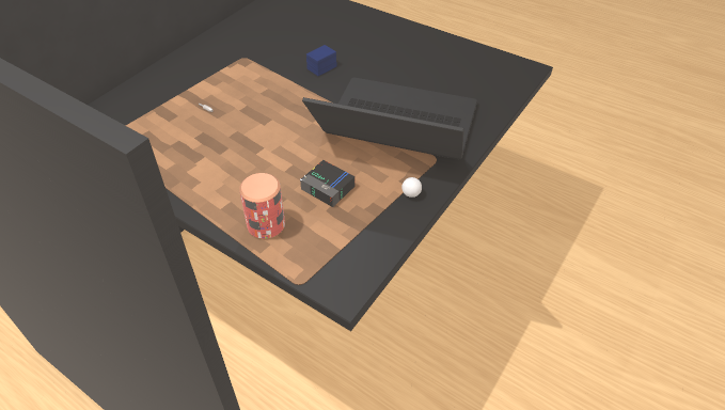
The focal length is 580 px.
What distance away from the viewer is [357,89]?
140.6 centimetres

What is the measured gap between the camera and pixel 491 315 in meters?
1.71

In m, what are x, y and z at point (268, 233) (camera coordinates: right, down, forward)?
(-0.177, 0.053, 1.087)

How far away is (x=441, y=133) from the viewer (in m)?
1.11

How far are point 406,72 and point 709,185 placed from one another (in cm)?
128.2

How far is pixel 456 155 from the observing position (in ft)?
4.03

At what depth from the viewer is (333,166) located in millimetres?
1196

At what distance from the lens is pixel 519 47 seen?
2.67m

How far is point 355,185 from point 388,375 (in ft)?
2.08

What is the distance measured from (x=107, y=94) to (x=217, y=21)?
15.78 inches

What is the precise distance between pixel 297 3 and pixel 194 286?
1377 mm

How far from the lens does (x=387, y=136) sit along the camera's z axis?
1.22 meters

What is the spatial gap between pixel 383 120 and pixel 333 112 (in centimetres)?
10.6

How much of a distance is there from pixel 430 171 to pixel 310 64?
460mm

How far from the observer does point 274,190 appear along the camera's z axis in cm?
103.6

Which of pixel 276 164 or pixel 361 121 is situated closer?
pixel 361 121

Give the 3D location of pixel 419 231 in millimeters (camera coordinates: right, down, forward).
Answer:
(109, 50, 1122)

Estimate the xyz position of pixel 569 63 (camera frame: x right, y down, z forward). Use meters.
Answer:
(0.912, -0.624, 2.585)

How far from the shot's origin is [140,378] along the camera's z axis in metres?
0.89
